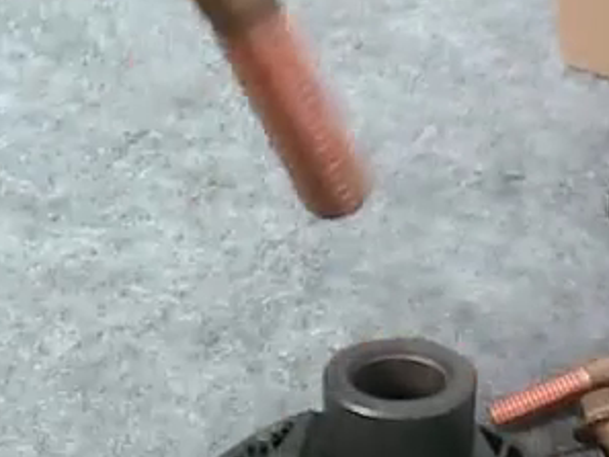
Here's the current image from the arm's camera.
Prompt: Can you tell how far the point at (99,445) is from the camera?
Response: 11.1 in

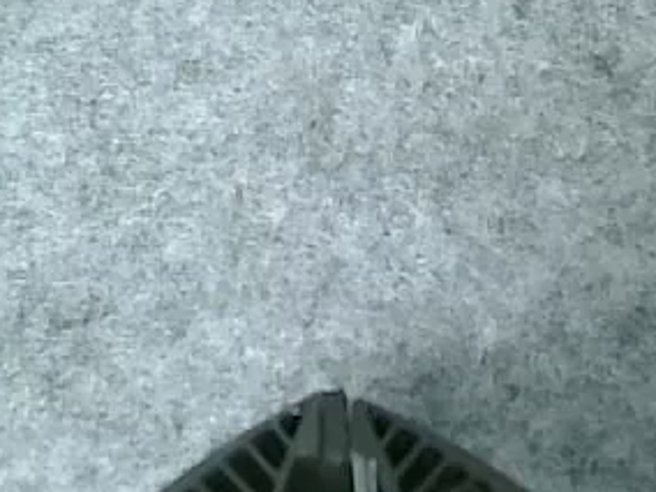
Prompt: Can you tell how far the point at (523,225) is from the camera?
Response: 7.0 in

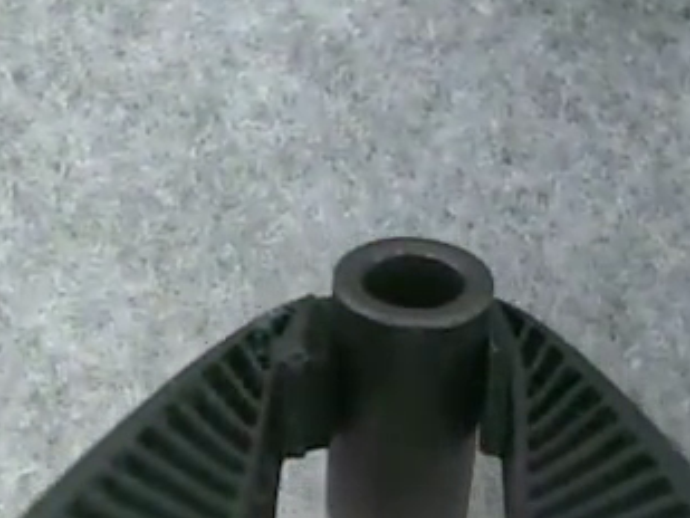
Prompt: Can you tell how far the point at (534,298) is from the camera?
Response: 9.7 in

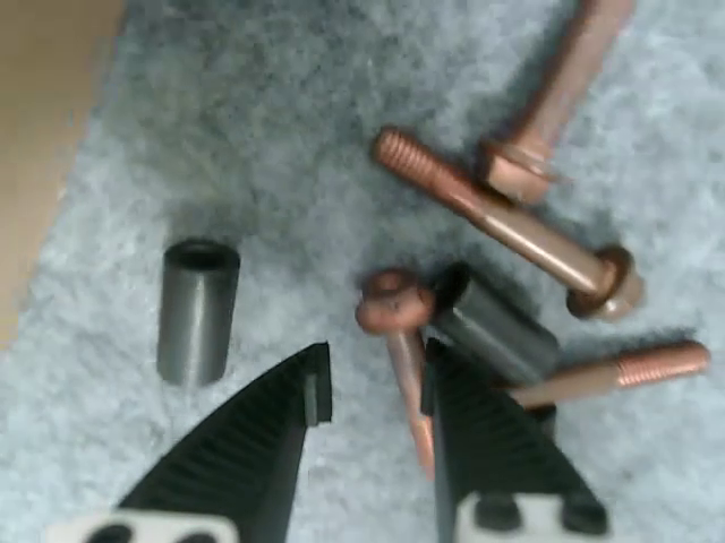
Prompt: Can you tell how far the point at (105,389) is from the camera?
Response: 5.9 in

